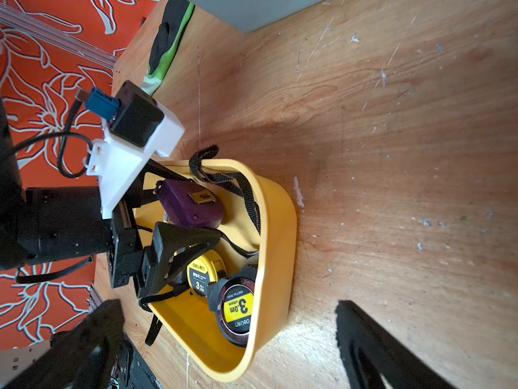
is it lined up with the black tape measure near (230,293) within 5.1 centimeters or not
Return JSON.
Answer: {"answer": false}
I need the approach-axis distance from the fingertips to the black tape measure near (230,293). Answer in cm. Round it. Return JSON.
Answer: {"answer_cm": 7}
